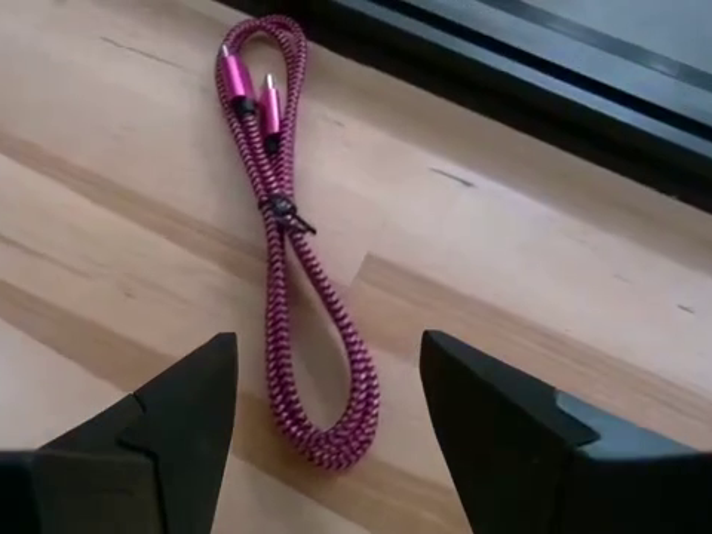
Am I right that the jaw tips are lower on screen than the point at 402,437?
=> No.
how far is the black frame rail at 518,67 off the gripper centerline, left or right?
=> Close to 0.069 metres to the right.
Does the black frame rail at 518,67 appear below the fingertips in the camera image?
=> No.
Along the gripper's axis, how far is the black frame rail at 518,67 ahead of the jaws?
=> It's 0.087 metres.
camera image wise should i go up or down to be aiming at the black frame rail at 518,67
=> Up, in the image.
